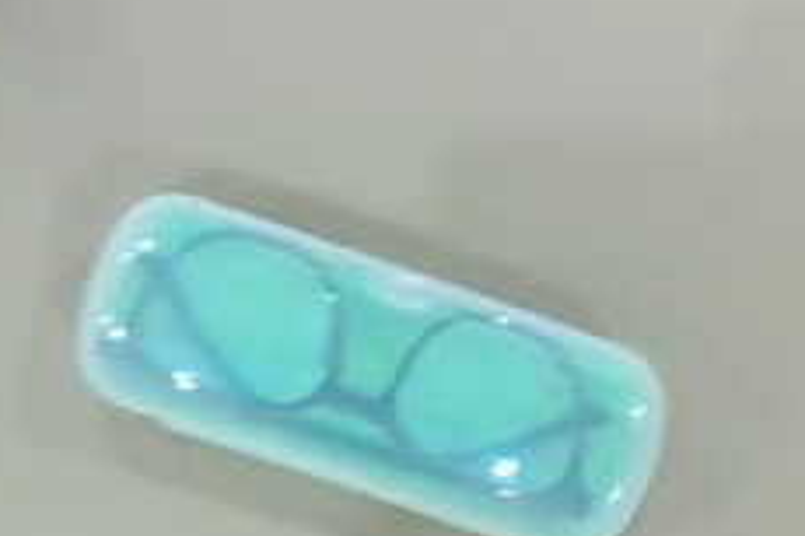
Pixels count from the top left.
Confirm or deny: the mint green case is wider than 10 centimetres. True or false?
False.
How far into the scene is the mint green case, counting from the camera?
33.8 centimetres.
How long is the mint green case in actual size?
16.2 centimetres, roughly.
